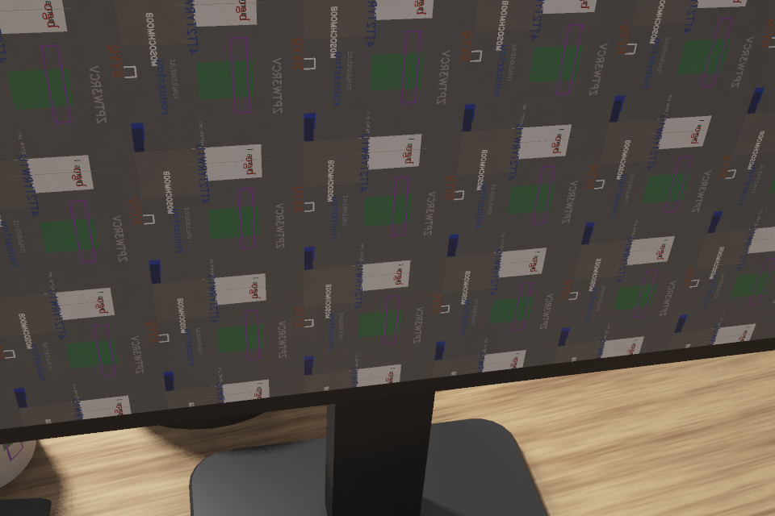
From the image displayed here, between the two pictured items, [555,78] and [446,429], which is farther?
[446,429]

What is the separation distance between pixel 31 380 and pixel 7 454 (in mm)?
179

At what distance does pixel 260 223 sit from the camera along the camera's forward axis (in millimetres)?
396

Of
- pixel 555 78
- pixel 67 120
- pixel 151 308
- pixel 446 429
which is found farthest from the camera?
pixel 446 429

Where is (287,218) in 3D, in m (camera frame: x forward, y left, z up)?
(0.398, 0.043, 0.017)

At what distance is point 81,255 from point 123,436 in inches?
10.76

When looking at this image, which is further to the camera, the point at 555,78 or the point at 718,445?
the point at 718,445

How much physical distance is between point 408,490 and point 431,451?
71 mm

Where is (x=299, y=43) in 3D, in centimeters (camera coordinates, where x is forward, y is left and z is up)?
(34.9, 3.3, 8.1)

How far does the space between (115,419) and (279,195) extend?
14.9 cm

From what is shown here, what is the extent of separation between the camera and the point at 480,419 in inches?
25.30

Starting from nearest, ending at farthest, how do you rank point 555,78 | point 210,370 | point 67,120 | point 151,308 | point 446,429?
point 67,120, point 555,78, point 151,308, point 210,370, point 446,429

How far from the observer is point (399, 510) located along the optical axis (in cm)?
56.0

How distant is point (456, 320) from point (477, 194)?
0.246 ft

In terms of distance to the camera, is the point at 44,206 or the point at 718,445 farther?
the point at 718,445

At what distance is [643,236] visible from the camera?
1.475 ft

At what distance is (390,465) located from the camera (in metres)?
0.532

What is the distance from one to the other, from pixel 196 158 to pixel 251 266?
0.200 ft

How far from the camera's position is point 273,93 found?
36.0 centimetres

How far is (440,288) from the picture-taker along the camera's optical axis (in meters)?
0.442

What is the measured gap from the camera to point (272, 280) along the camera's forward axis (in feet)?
1.368

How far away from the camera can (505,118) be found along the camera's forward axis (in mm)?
390

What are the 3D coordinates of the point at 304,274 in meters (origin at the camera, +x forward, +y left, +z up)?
(0.419, 0.038, -0.007)
